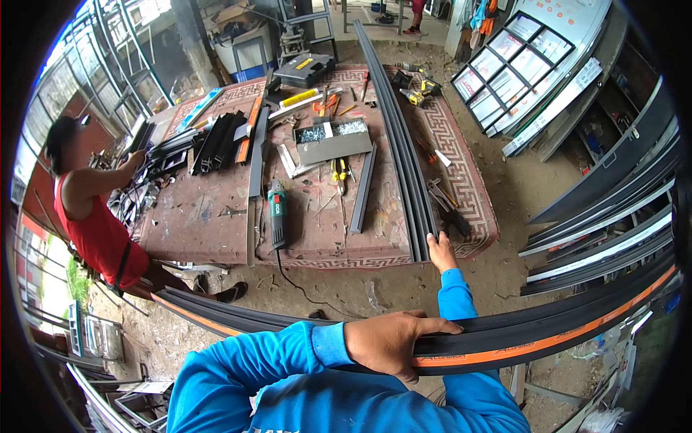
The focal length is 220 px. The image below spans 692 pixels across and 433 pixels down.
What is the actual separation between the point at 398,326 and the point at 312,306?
121.2cm

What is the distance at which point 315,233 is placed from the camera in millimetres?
762

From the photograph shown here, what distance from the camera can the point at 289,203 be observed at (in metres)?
0.81

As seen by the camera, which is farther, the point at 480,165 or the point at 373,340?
the point at 480,165

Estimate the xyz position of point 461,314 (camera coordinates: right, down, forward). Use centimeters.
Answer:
(25.0, 21.8, 42.2)

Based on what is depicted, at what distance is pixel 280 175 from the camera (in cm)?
86.9

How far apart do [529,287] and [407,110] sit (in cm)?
162.3

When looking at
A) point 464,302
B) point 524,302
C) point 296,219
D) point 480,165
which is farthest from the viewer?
point 480,165

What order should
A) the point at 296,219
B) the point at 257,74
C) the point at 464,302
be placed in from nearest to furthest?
the point at 464,302
the point at 296,219
the point at 257,74

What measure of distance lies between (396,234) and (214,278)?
4.762 ft

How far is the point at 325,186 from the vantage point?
2.703 feet

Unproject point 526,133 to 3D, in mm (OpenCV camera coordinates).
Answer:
(1686, -806, 1506)

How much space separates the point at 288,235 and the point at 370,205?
309 millimetres

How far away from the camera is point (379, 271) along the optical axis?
144.2cm

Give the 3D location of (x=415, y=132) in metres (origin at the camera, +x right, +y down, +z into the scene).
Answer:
(0.302, -0.394, 0.943)

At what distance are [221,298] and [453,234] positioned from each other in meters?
1.42

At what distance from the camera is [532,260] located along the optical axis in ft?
4.46

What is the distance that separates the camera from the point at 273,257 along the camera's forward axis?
0.75 m

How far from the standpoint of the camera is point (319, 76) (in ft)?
3.62

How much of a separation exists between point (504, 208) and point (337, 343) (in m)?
1.89

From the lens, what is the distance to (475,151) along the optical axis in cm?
184.8

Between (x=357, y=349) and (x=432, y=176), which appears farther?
(x=432, y=176)

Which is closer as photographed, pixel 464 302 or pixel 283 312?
pixel 464 302
